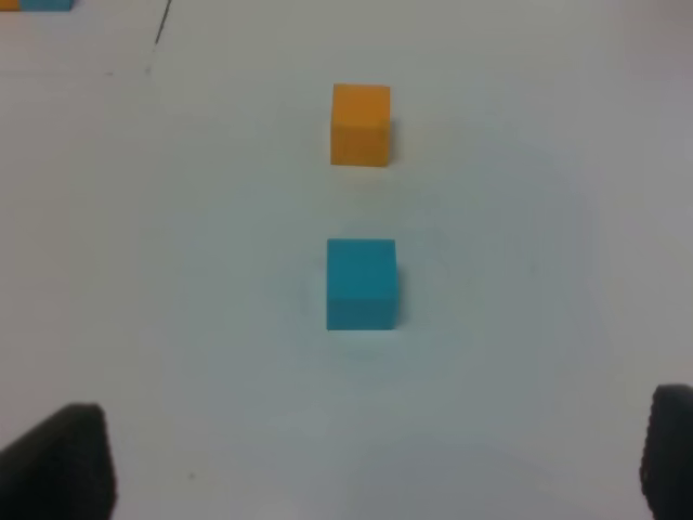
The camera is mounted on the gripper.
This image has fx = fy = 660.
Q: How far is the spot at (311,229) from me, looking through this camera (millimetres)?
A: 436 millimetres.
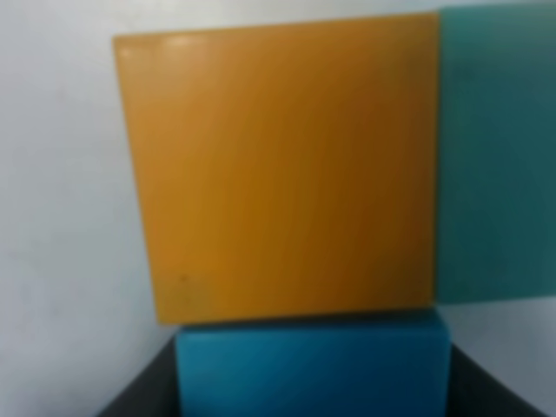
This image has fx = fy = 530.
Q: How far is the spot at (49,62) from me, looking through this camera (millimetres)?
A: 97 millimetres.
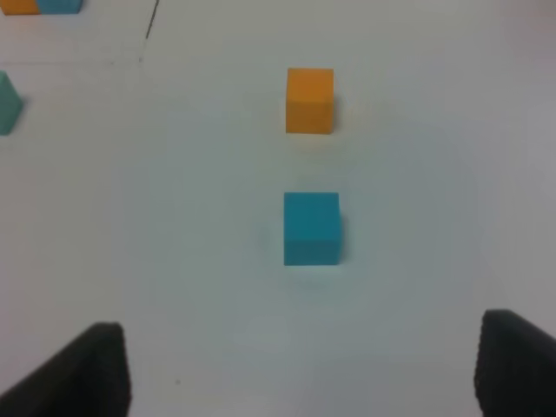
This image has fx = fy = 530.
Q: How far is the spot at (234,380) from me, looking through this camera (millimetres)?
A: 343 millimetres.
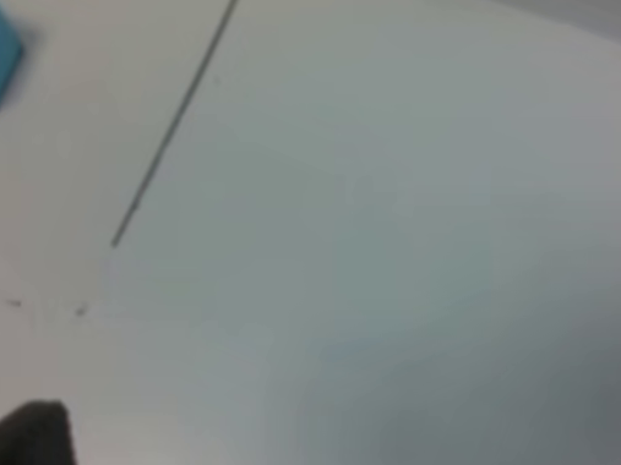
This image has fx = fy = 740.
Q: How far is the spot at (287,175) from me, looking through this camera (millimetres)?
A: 354 millimetres.
